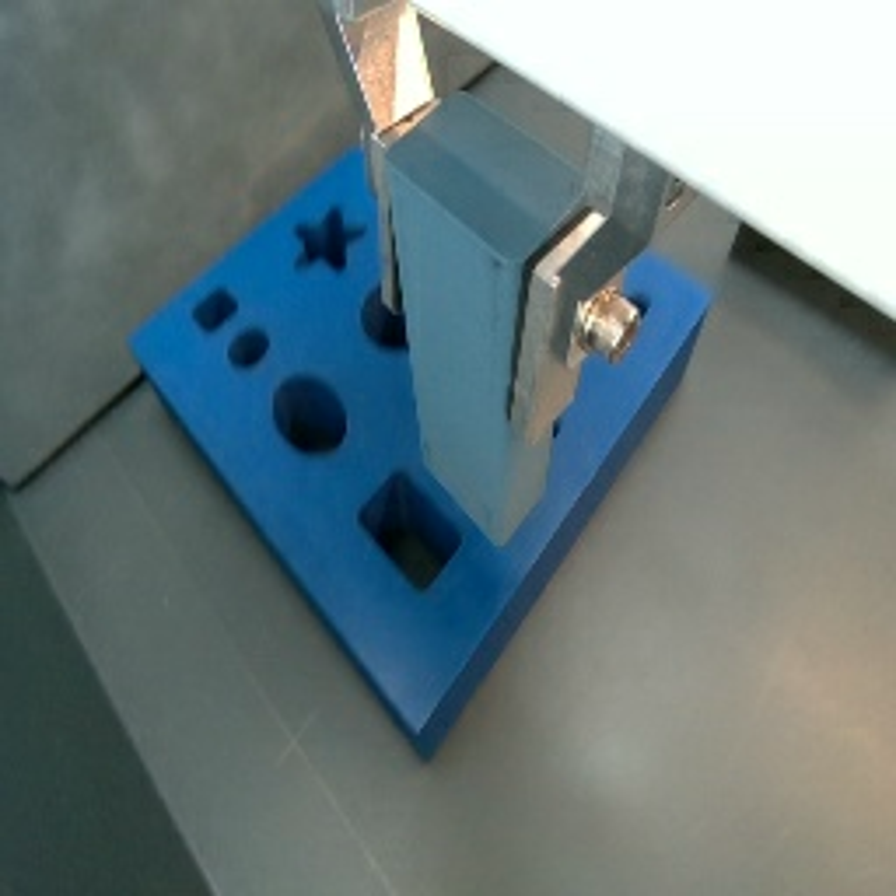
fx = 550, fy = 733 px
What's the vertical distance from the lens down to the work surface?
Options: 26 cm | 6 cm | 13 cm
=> 26 cm
